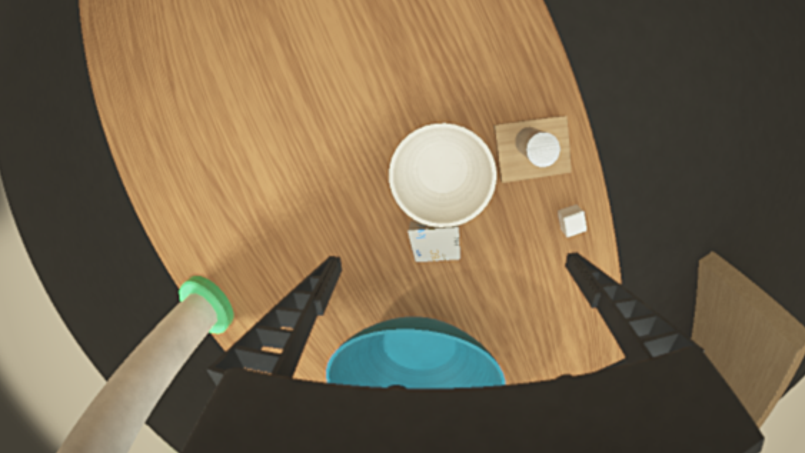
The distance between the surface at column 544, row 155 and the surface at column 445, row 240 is 12 centimeters.
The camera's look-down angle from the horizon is 65°.
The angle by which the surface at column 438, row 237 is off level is 27°.
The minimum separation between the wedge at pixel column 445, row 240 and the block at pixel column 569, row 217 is 10 centimeters.
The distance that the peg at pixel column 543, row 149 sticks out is 4 centimeters.
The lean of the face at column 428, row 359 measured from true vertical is 90°.
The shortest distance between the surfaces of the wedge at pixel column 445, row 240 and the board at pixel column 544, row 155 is 5 centimeters.
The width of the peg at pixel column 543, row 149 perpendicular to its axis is 3 centimeters.
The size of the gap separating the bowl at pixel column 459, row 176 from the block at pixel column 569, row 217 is 8 centimeters.
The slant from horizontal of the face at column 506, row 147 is 2°.
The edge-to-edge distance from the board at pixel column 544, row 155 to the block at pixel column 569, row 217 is 4 centimeters.
